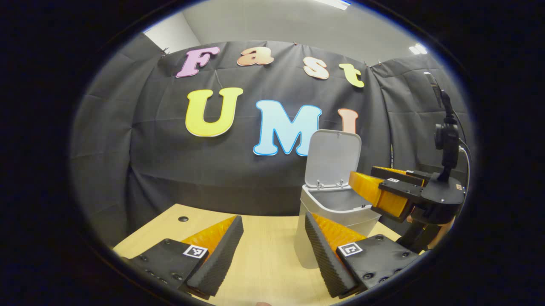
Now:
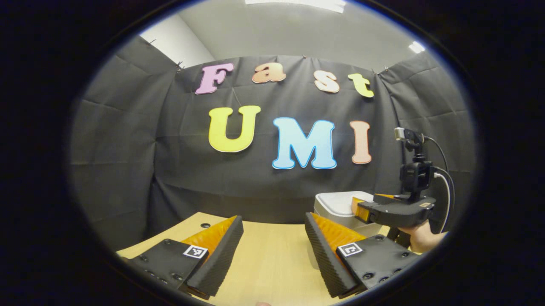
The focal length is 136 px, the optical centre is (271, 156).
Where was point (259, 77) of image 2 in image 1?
[245, 60]
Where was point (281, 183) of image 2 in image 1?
[262, 171]
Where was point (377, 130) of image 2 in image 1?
[365, 120]
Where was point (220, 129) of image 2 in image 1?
[198, 112]
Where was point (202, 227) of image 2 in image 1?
[180, 220]
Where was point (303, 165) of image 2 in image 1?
[287, 151]
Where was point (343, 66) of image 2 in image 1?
[334, 56]
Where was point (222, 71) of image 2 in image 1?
[206, 54]
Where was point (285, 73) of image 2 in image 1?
[273, 57]
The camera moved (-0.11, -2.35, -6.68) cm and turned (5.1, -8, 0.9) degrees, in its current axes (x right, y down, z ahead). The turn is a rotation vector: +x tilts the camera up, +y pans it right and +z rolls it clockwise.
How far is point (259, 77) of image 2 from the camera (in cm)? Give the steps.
Match in image 1: (245, 60)
Lens distortion: too large to triangulate
Estimated depth ≈ 89.9 cm
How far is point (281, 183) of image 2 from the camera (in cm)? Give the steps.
Match in image 1: (262, 171)
Lens distortion: small
Corrected for the turn = (262, 171) rotated by (-5.1, 8, -0.9) degrees = (281, 183)
Shift in x = 281 - 281 = 0 px, too small to triangulate
Estimated depth ≈ 77.6 cm
